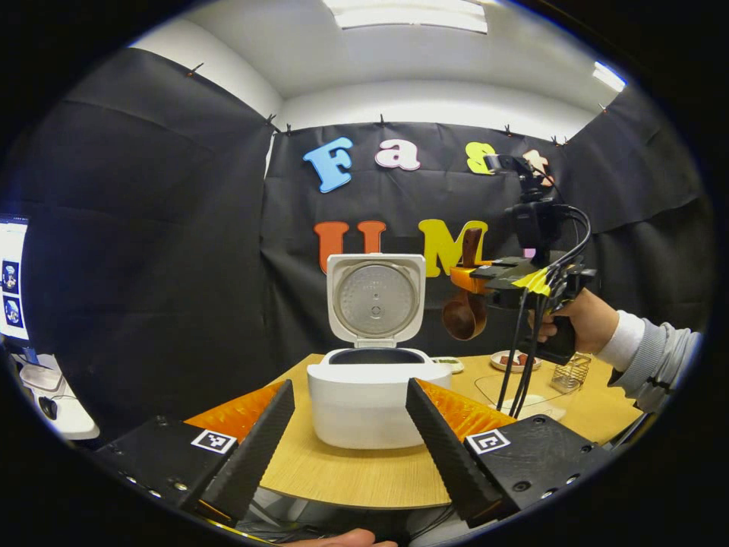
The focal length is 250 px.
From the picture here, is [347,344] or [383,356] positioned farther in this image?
[347,344]

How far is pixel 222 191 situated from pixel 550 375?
1.357 meters

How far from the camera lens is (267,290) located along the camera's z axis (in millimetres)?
1016

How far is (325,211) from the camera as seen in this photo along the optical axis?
1036 millimetres

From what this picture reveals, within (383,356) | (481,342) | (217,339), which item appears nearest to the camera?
(383,356)

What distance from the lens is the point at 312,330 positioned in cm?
100.0

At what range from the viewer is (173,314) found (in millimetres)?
599

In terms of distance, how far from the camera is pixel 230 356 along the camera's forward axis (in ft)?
2.643

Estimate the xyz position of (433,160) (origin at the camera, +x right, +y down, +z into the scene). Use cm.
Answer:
(33.6, -61.4, 101.8)

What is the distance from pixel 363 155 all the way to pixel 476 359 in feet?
3.649

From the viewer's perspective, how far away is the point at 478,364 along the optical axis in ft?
2.325

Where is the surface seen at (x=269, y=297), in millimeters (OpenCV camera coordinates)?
(-420, 120, 1017)

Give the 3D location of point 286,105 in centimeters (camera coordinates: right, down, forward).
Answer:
(-60.6, -151.7, 140.6)

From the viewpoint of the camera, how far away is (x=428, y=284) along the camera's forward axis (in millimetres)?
1002

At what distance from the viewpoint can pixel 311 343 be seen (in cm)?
100.2

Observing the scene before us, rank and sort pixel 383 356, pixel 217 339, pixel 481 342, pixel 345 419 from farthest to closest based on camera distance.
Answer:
pixel 481 342 → pixel 217 339 → pixel 383 356 → pixel 345 419

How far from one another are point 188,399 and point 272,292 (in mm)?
642

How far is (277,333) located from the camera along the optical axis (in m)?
1.009

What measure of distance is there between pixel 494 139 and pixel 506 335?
1.148 metres

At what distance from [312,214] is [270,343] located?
0.688 metres

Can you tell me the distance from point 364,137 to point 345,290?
3.116ft

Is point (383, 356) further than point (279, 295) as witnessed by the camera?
No

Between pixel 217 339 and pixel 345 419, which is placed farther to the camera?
pixel 217 339
